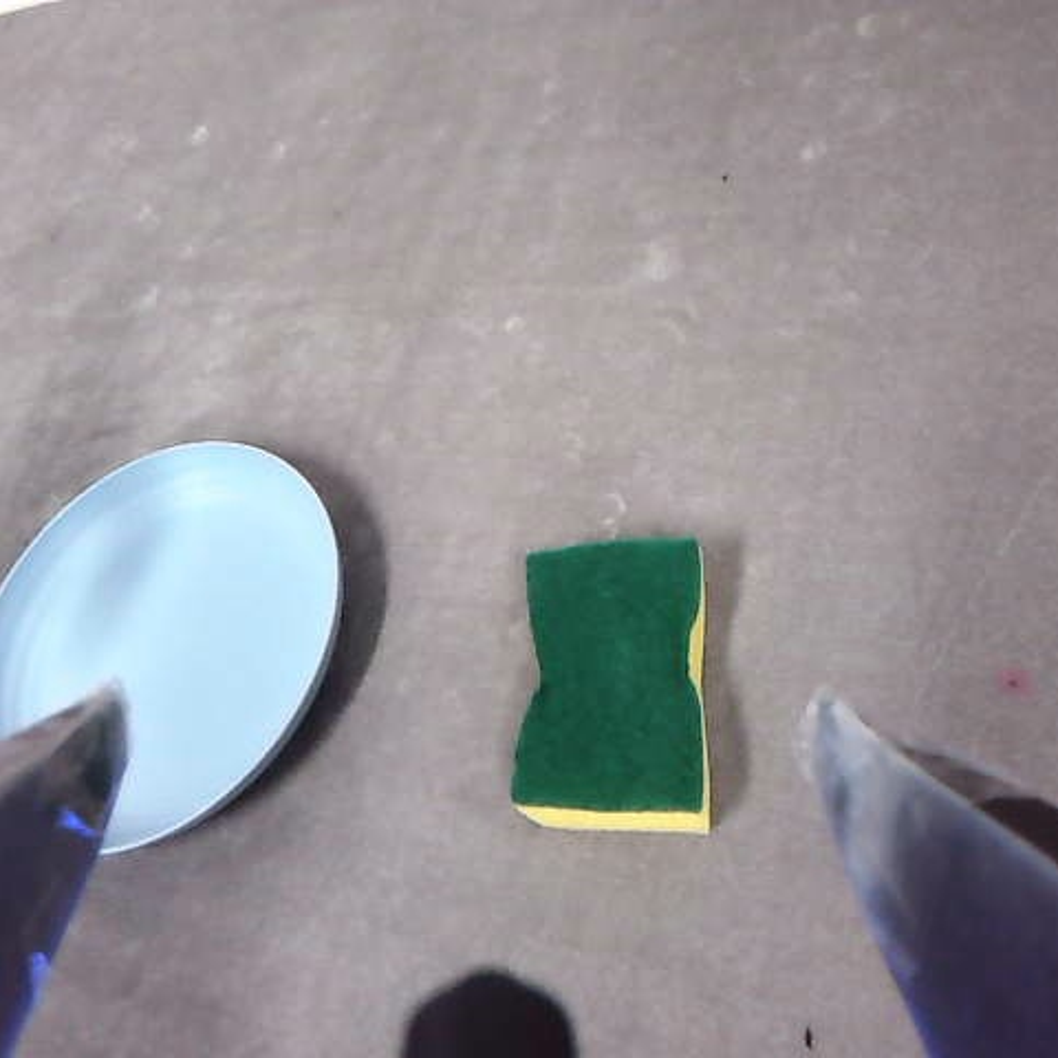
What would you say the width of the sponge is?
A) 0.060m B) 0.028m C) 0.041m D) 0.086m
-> A
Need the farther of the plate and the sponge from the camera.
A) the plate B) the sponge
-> A
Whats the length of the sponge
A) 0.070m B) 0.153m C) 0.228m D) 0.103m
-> D
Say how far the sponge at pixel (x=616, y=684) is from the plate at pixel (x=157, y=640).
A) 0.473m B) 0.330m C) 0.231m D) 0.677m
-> C
